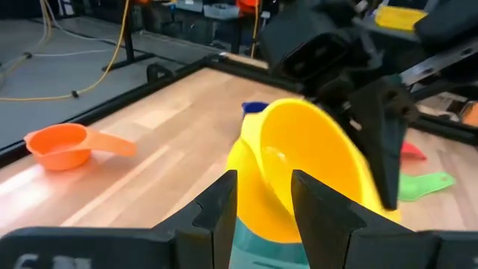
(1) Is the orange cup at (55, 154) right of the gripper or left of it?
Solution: left
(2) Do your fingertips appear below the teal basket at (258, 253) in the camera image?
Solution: No.
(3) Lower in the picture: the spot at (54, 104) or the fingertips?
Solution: In the picture, the fingertips appear lower than the spot at (54, 104).
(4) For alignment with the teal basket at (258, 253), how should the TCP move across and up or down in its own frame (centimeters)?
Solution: Go 0.5 centimetres right and 11.7 centimetres down.
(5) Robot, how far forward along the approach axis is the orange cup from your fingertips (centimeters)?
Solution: 19.4 centimetres ahead.
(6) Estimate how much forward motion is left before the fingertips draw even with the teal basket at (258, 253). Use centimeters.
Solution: About 7.1 centimetres along the axis.
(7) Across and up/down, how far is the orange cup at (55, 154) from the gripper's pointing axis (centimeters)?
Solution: It's 25.8 centimetres left and 7.5 centimetres down in the gripper's frame.
